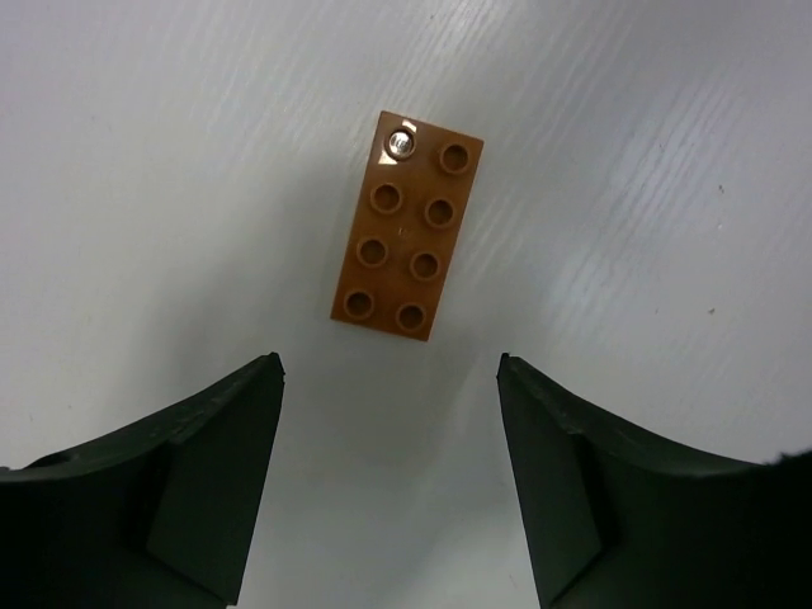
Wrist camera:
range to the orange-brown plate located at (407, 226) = 149 millimetres.
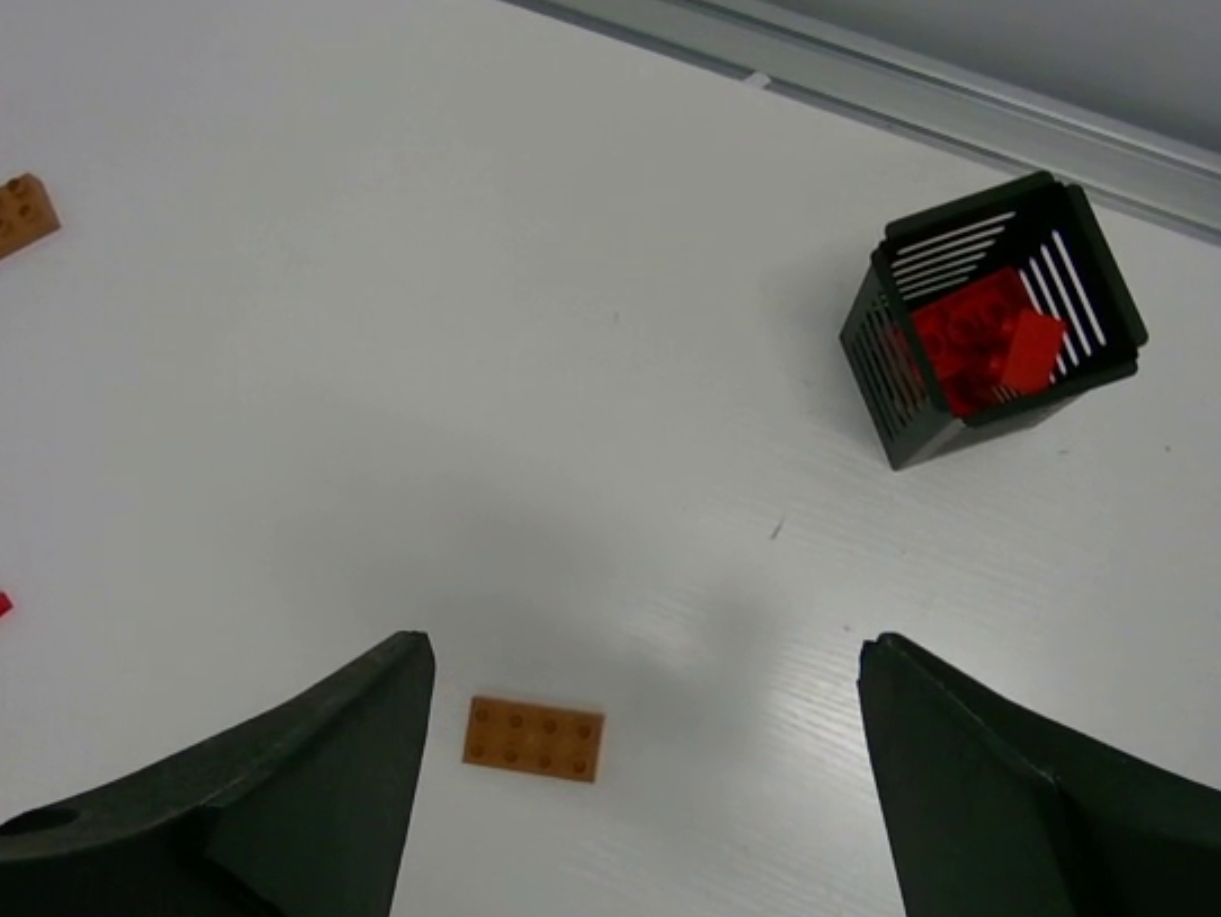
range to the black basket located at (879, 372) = 393 millimetres.
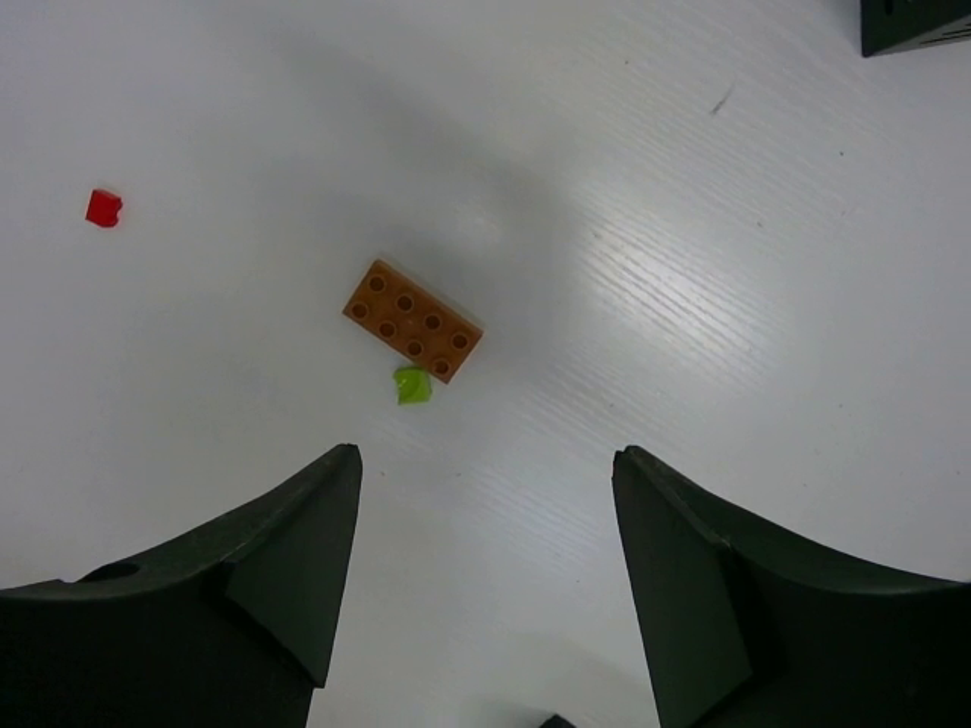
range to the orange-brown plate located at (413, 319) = 292 millimetres.
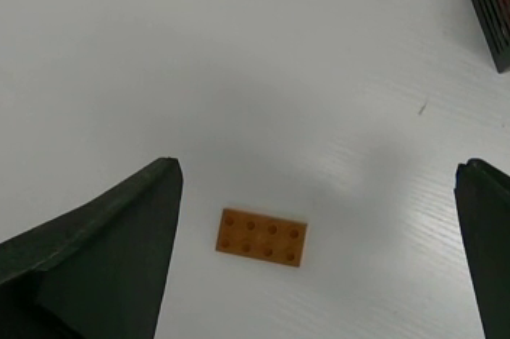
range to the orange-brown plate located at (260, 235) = 421 millimetres.
